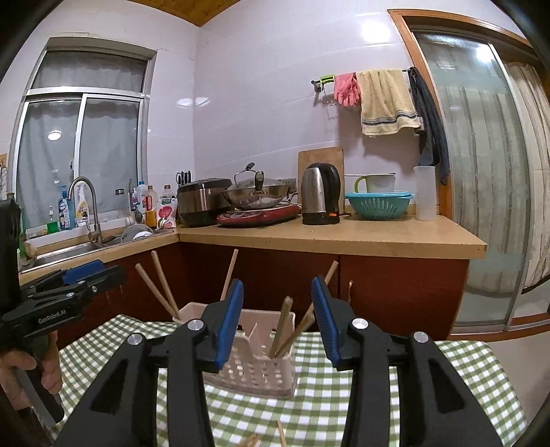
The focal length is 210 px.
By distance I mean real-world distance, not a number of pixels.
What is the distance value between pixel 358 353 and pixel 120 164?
1.777 metres

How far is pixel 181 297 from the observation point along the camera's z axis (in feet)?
3.017

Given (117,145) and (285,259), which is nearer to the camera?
(285,259)

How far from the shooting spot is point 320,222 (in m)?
0.765

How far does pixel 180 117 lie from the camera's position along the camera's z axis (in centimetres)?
144.7

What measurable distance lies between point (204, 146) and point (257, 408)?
1.695m

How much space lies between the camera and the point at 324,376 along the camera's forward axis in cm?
30.7

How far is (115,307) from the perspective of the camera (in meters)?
0.610

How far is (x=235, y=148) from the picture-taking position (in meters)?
1.364

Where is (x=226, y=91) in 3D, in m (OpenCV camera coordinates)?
(-0.385, -1.075, 1.320)

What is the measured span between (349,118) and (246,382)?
1.164 metres

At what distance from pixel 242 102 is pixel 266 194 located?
2.814ft

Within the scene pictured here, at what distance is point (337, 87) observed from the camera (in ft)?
2.730

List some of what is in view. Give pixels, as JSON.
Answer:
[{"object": "glass door", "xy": [481, 193]}, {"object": "sink", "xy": [67, 252]}]

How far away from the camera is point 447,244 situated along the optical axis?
37.6 cm

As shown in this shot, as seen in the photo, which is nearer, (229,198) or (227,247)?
(227,247)

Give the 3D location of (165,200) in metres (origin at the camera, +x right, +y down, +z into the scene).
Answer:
(-0.679, -0.194, 1.157)

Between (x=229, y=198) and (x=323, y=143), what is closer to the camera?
(x=229, y=198)
